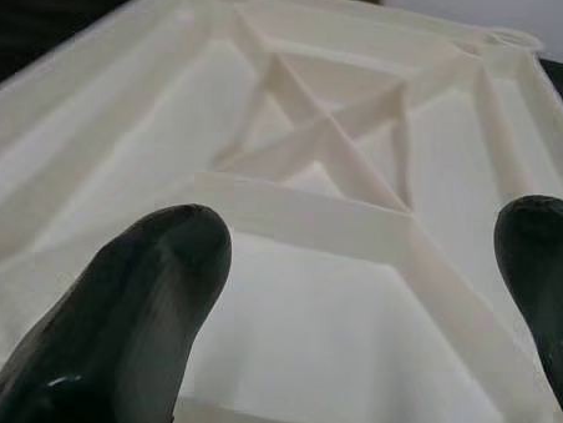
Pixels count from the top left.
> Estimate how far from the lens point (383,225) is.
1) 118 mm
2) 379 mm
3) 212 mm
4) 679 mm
3)
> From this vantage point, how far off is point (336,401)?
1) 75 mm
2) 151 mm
2)
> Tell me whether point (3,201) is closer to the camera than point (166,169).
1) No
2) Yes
2)
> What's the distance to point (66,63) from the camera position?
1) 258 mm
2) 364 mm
1)
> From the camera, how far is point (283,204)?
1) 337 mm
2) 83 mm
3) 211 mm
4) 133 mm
3)
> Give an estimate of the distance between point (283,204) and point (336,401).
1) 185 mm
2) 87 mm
2)
